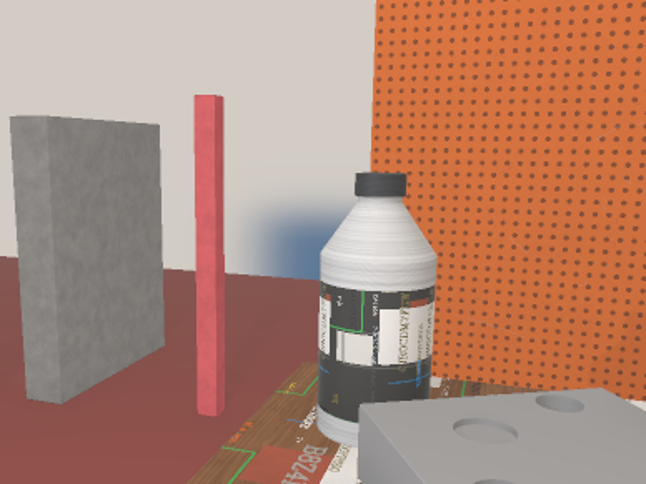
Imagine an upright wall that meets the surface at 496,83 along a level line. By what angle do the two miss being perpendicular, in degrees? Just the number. 90
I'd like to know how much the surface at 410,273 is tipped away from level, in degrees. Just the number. 90
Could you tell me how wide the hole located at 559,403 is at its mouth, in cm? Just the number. 2.4
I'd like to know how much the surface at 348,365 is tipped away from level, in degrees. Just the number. 90
